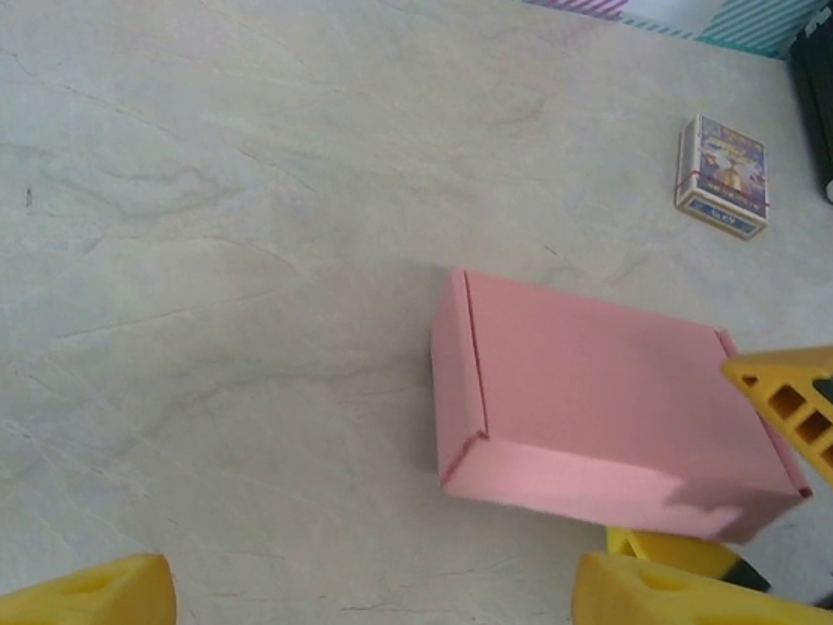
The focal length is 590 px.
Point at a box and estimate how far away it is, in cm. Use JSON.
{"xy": [723, 187], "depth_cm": 40.4}
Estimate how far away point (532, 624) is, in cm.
26.0
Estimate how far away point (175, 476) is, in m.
0.252
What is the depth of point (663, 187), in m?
0.418
